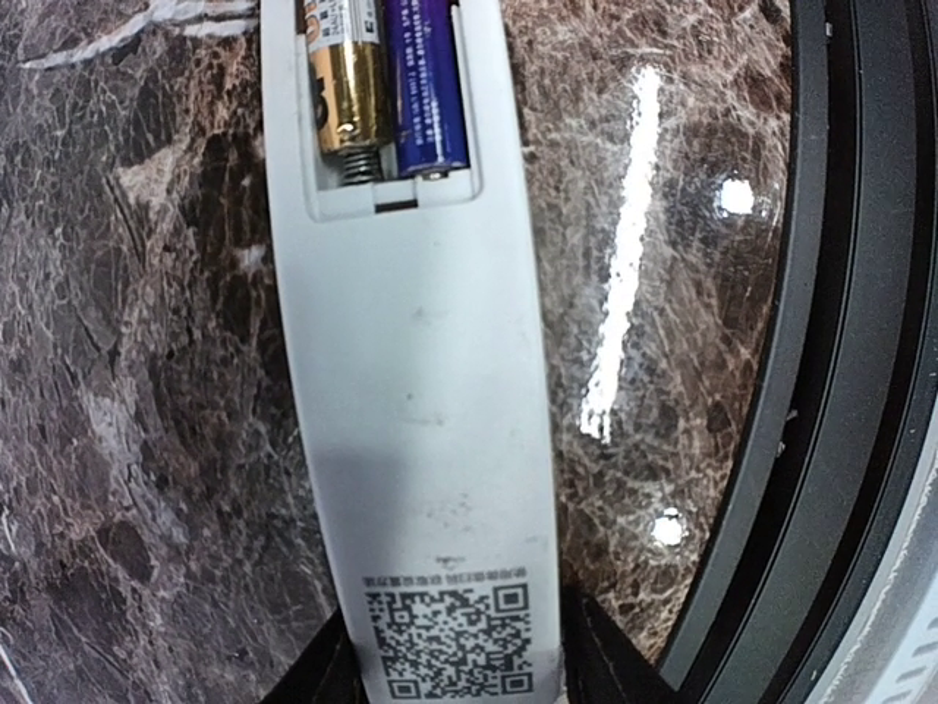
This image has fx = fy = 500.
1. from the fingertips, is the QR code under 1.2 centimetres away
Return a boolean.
false
